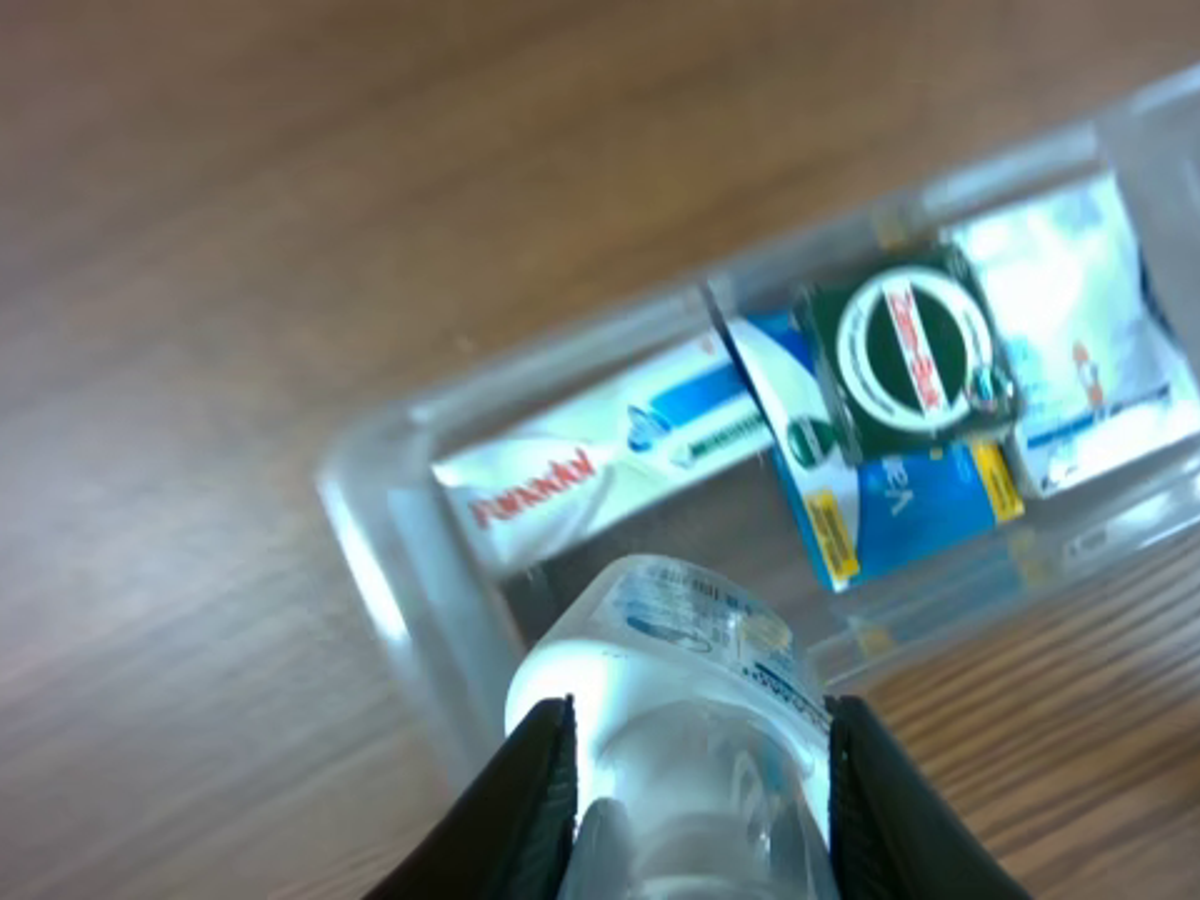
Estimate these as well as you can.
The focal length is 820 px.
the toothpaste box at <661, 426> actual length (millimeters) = 117
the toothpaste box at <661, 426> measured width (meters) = 0.05
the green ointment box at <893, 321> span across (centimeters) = 6
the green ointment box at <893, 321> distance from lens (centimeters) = 29
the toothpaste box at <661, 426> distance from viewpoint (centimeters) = 31
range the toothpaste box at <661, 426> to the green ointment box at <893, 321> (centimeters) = 9
